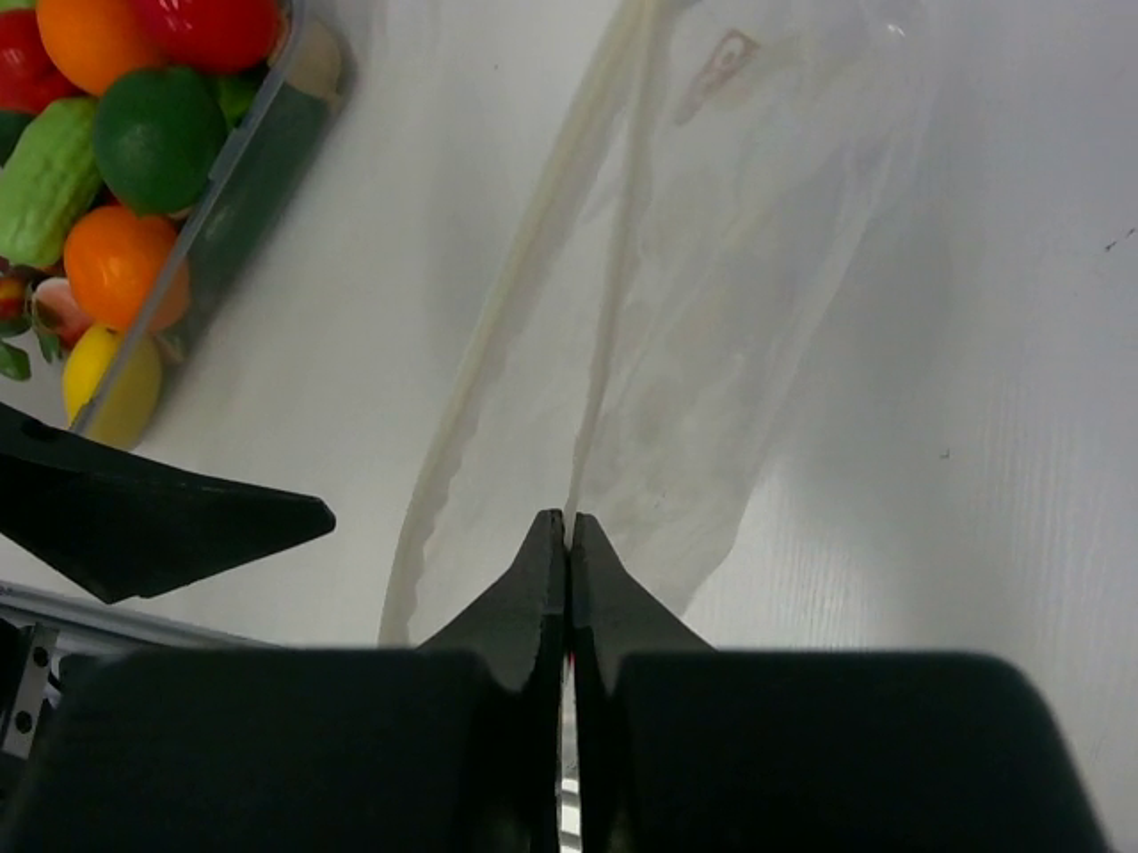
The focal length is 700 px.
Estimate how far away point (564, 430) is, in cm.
43.0
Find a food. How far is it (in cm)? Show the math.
Location: (123, 180)
Opposite edges: (154, 213), (168, 68)
Size in the image = sqrt((168 - 154)^2 + (213 - 68)^2) = 146 px
Real size ≈ 8.1 cm
Distance = focal length * real size / size in the image = 700 * 8.1 / 146 = 38.8 cm
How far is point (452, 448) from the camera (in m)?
0.456
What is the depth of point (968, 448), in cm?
35.5
